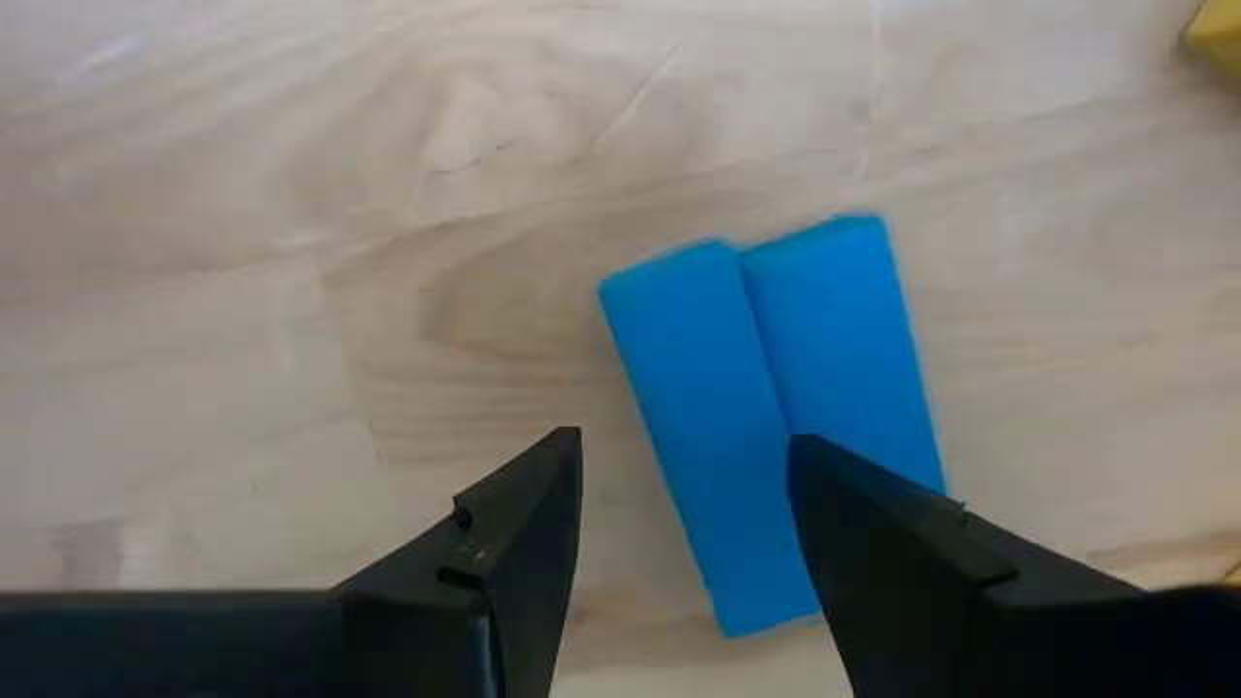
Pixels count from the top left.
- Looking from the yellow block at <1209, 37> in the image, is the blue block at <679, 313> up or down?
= down
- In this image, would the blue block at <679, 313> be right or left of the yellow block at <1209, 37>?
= left
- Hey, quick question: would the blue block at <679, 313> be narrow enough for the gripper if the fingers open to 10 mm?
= No.
